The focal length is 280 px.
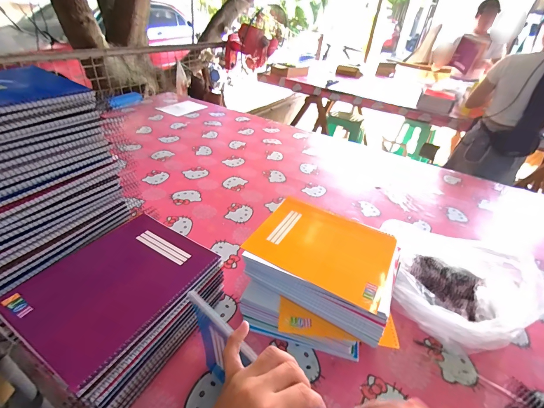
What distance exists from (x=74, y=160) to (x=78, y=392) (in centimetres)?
33.7

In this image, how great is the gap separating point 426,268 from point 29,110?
2.624 ft

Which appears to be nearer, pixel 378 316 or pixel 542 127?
pixel 378 316

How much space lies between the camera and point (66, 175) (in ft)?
1.503

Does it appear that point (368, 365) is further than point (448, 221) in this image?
No

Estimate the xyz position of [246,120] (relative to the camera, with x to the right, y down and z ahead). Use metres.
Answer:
(-0.128, -0.415, 1.387)

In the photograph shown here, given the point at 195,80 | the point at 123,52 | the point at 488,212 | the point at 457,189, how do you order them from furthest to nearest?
the point at 195,80, the point at 123,52, the point at 457,189, the point at 488,212

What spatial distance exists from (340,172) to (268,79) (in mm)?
1631

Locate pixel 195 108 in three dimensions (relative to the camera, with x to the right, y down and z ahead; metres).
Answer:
(-0.390, -0.491, 1.427)

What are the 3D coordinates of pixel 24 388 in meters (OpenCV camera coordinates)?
(-0.776, 0.579, 0.875)

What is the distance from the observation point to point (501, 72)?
4.567ft

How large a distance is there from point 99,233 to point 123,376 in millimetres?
274

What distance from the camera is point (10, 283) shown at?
41.7 centimetres

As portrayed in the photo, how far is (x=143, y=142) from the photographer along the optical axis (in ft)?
3.504

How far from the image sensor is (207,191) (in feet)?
2.807

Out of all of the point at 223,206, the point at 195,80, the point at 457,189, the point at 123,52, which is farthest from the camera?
the point at 195,80

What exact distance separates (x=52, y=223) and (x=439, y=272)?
782 mm

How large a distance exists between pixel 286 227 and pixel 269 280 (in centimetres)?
11.6

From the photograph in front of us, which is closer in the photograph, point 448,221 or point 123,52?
point 448,221

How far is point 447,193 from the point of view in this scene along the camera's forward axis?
0.969 metres

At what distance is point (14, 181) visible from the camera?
1.319 ft

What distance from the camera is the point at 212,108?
1.471 m

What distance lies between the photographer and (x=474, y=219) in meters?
0.861
